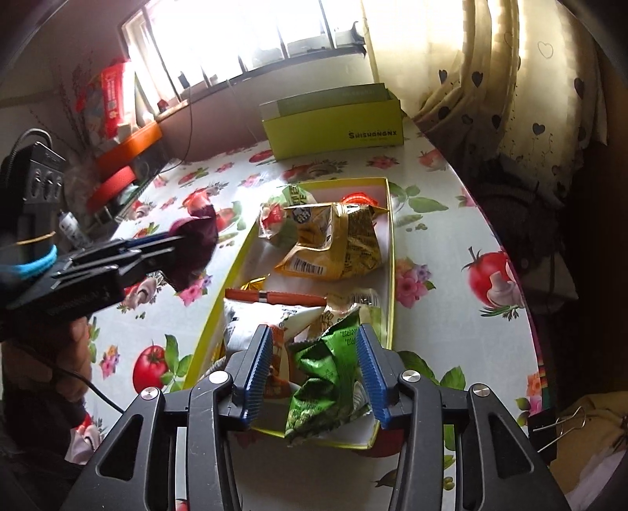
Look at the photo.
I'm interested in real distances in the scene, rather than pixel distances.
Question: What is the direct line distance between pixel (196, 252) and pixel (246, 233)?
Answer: They're about 18.4cm apart.

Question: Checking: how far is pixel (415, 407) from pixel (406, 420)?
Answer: I'd say 0.7cm.

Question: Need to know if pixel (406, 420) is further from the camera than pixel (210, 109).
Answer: no

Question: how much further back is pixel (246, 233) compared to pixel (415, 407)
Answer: 26.6cm behind.

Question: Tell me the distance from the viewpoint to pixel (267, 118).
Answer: Estimated at 40.6cm.

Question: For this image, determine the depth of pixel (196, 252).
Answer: Maybe 14.8cm.

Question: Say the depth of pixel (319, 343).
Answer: 13.3cm from the camera.

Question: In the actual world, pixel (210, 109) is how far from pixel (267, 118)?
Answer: About 41.9cm.

